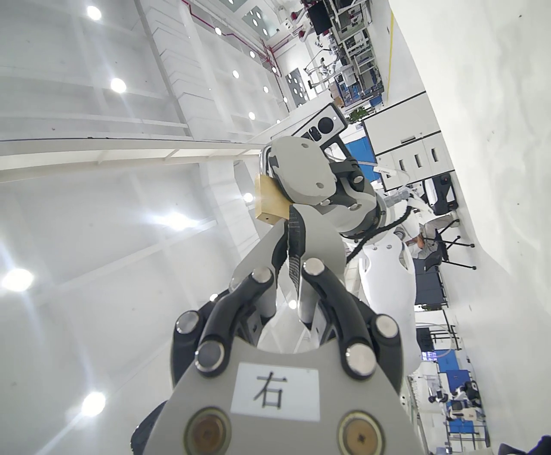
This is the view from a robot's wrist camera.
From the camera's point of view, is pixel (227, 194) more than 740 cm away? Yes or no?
no
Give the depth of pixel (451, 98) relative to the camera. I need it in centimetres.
35.2 cm
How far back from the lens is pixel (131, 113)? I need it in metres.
3.224 m
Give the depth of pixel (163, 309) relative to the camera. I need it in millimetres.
3293 mm
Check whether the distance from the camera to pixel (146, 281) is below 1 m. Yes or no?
no
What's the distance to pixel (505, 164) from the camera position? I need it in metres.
0.263 m
